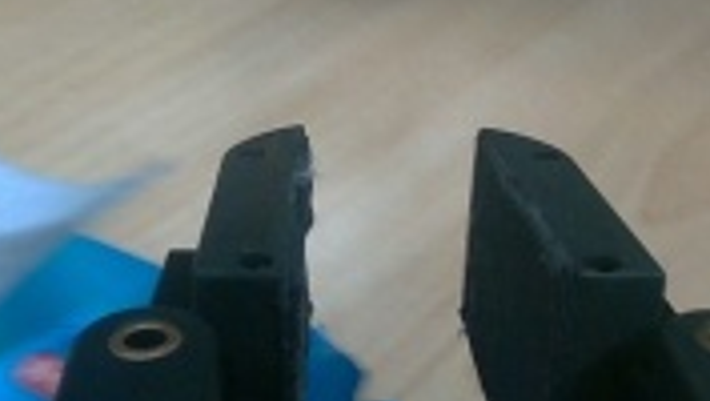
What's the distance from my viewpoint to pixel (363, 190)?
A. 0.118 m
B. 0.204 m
B
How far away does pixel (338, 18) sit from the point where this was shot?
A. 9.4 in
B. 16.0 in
A
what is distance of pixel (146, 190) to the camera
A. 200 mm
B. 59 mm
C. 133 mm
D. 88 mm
A
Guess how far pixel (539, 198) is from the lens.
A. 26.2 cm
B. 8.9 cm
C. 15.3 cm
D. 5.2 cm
B
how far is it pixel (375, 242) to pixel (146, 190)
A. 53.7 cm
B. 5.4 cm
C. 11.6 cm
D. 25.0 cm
B
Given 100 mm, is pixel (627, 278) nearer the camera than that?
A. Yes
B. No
A
